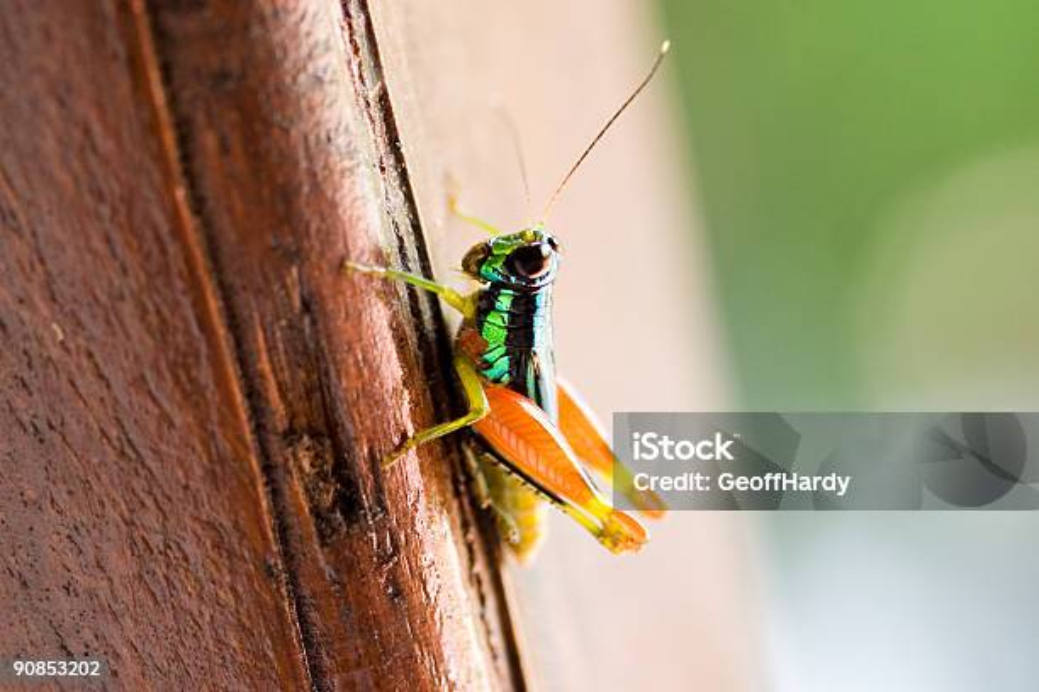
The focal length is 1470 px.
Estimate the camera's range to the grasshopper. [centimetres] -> about 8.1 centimeters
